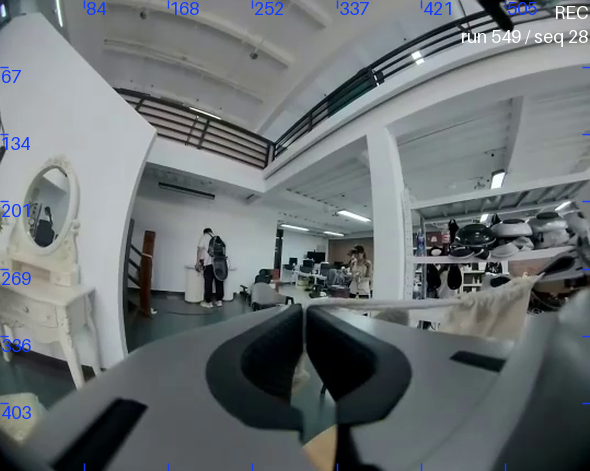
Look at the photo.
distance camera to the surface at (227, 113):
4.91m.
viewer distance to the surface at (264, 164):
3.34m.
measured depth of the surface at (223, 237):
3.79m.
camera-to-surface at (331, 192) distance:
3.55m.
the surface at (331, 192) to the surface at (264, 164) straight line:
1.60m.
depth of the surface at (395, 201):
1.14m.
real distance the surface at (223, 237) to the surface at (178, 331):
2.35m.
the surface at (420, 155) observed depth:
1.82m.
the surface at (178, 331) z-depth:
1.78m.
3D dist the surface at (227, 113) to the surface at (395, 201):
6.52m.
